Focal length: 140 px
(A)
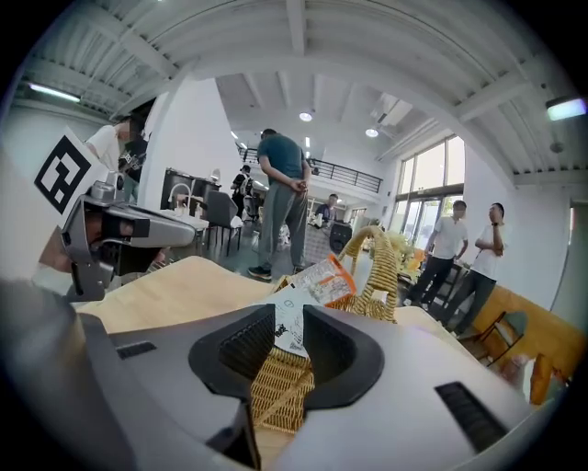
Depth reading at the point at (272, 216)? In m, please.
1.29
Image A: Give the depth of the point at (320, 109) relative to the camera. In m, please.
4.17
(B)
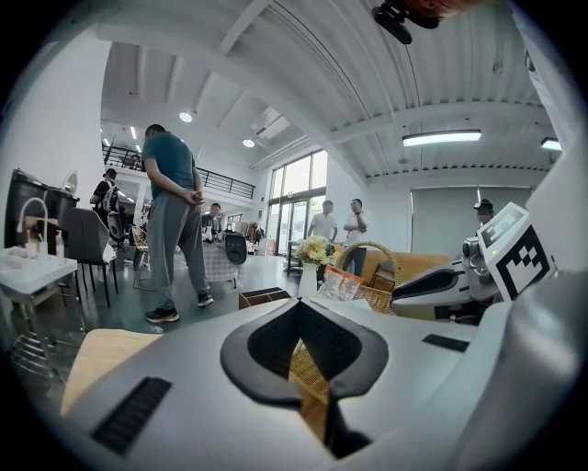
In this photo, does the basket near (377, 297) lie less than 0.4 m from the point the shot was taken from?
yes
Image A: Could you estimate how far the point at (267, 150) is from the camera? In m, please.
1.14
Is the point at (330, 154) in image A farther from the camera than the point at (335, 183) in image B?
yes
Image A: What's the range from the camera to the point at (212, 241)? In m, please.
2.07
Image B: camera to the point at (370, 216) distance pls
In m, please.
3.31
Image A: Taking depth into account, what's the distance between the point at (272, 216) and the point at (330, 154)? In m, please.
5.57
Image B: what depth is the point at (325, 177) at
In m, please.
4.43
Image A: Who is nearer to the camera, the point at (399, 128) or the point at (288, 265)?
point at (288, 265)
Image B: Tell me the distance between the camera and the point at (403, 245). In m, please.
2.81
